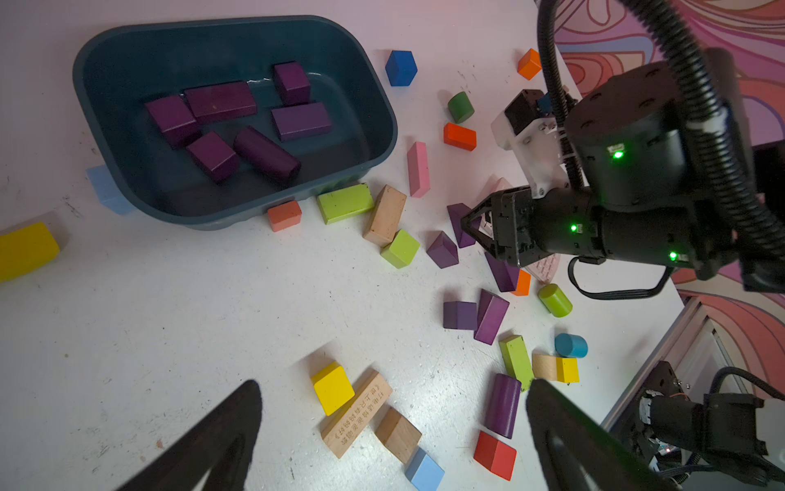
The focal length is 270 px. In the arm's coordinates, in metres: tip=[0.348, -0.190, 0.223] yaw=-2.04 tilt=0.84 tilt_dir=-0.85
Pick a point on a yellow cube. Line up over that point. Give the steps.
Yellow cube: pixel (331, 382)
Where the gripper would land: (314, 353)
Offset right in the picture ≈ 0.013 m
Offset up in the picture ≈ -0.021 m
Picture right, in the arm's axes = (cos(yaw), sin(yaw)) = (cos(-2.04), sin(-2.04)) = (-0.452, -0.892)
Picture up, in the arm's axes = (-sin(yaw), cos(yaw)) = (0.892, -0.452)
Move = offset right * picture right + offset up * picture up = 0.013 * (-0.452, -0.892) + (-0.021) * (0.892, -0.452) = (-0.025, -0.002) m
New position = tip + move = (0.348, -0.190) + (-0.025, -0.002) = (0.323, -0.192) m
Length of the move = sqrt((-0.025)^2 + (-0.002)^2) = 0.025 m
Lined up before the move (within 0.02 m)? 0.025 >= 0.02, so no
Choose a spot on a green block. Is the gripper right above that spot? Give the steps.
Green block: pixel (347, 201)
Where the gripper would land: (314, 353)
Offset right in the picture ≈ 0.021 m
Offset up in the picture ≈ 0.151 m
Picture right, in the arm's axes = (cos(yaw), sin(yaw)) = (cos(-2.04), sin(-2.04)) = (-0.452, -0.892)
Picture up, in the arm's axes = (-sin(yaw), cos(yaw)) = (0.892, -0.452)
Move = offset right * picture right + offset up * picture up = 0.021 * (-0.452, -0.892) + 0.151 * (0.892, -0.452) = (0.125, -0.087) m
New position = tip + move = (0.348, -0.190) + (0.125, -0.087) = (0.473, -0.277) m
Length of the move = sqrt(0.125^2 + (-0.087)^2) = 0.152 m
Lined up (within 0.02 m)? 0.152 >= 0.02, so no
